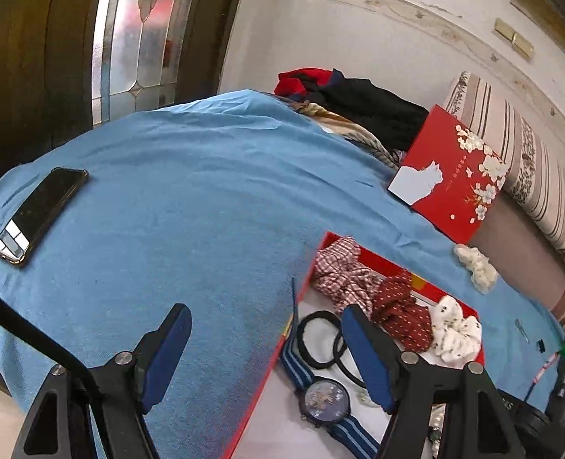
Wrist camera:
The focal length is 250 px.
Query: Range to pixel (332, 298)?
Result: about 23.1cm
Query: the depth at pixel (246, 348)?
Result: about 18.2cm
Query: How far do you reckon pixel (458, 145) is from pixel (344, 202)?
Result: about 31.5cm
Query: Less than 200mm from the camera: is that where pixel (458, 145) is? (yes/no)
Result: no
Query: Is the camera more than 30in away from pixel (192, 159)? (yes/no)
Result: no
